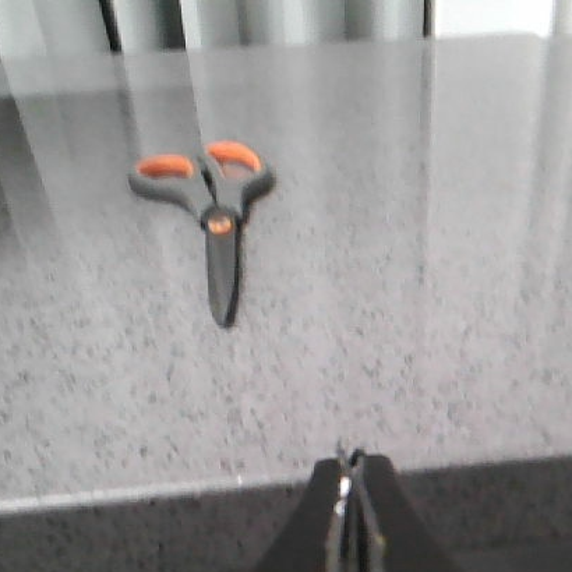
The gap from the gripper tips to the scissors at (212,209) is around 266 mm.
